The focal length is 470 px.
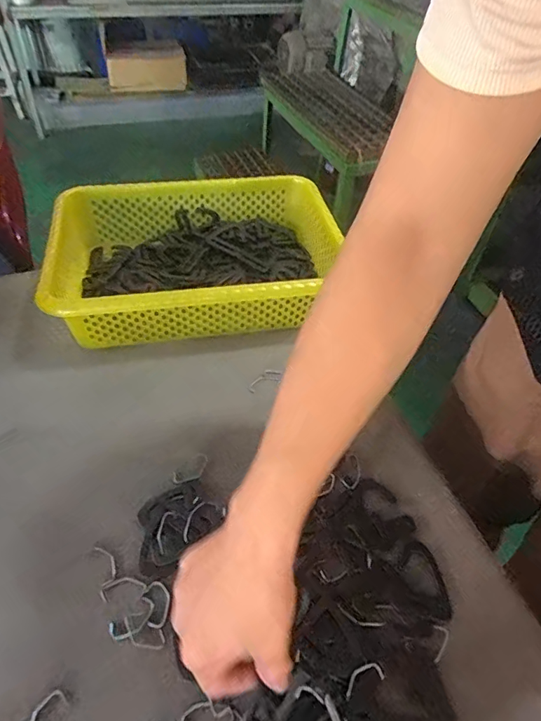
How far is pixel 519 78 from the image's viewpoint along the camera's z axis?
211mm

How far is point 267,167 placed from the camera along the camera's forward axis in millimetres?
1761

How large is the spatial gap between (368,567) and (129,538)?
0.20 m

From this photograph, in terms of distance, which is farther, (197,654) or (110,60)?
(110,60)

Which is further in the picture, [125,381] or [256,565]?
[125,381]

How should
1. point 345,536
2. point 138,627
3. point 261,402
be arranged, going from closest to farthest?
1. point 138,627
2. point 345,536
3. point 261,402

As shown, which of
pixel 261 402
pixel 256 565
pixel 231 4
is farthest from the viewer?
pixel 231 4

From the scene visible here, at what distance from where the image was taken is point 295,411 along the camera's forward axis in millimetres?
286

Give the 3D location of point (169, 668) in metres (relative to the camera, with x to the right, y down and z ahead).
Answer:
(-0.073, 0.222, 0.351)

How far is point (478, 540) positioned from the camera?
0.42 m

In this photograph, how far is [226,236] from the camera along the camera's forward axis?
2.216 ft

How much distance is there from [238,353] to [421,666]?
1.129 ft

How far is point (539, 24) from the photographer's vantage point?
19.6 centimetres

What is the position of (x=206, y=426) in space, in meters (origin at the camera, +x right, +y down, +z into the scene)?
(-0.067, 0.068, 0.492)

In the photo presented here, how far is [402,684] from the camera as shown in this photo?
13.82 inches

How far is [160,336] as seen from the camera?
1.824 ft

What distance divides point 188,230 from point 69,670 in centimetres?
53.9

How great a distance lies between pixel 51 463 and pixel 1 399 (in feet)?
0.32

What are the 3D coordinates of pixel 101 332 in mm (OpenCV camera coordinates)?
(-190, -32, 533)

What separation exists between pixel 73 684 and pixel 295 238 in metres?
0.56

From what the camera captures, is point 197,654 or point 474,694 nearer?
point 197,654

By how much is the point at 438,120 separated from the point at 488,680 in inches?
14.97

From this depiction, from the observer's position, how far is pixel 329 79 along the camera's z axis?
156.5 cm
